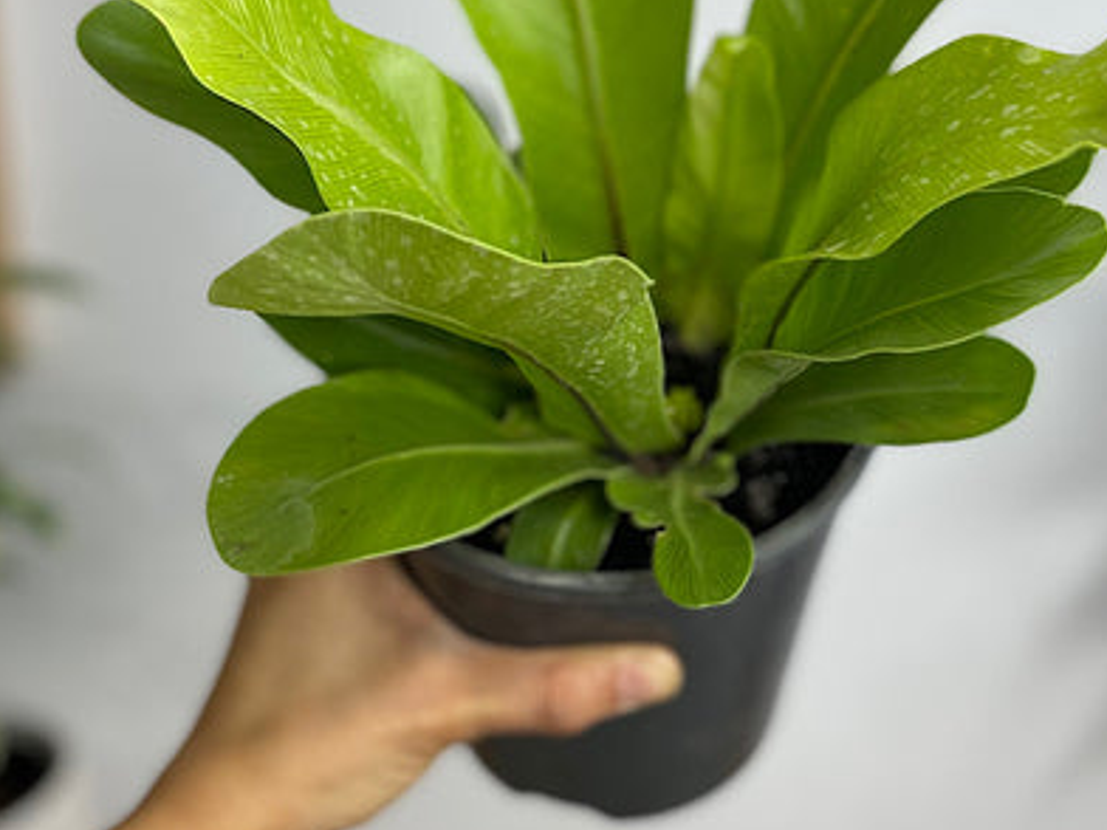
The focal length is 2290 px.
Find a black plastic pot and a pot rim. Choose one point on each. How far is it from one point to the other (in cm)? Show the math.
Black plastic pot: at (642, 611), depth ≈ 63.8 cm
Pot rim: at (642, 574), depth ≈ 62.8 cm
Gap in the image plane ≈ 1.2 cm
Depth gap = 63.8 − 62.8 = 1.0 cm
Distance = √(gap in the image plane² + depth gap²) = √(1.2² + 1.0²) = 1.6 cm
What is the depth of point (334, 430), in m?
0.614
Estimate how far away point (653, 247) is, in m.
0.667
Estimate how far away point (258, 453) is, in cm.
59.8
